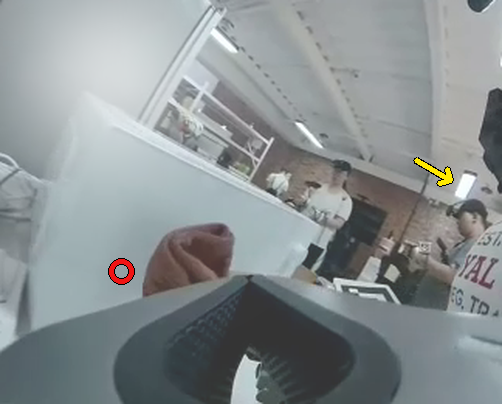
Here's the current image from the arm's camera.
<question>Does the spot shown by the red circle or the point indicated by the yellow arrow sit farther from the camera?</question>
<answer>Between the spot shown by the red circle and the point indicated by the yellow arrow, the one lying at greater depth is the point indicated by the yellow arrow.</answer>
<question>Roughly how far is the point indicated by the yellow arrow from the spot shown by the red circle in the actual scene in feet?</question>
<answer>The real-world distance between the point indicated by the yellow arrow and the spot shown by the red circle is approximately 16.1 ft.</answer>
